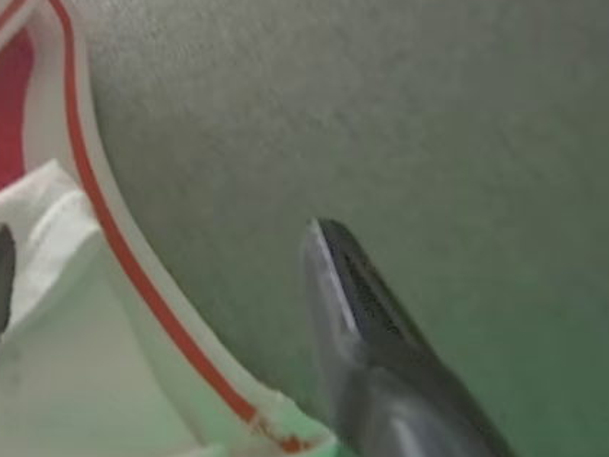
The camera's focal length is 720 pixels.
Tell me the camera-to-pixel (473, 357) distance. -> ~13.7 cm.
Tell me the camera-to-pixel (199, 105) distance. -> ~17.1 cm.
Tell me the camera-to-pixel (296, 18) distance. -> ~17.3 cm.
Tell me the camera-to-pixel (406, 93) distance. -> ~15.7 cm.
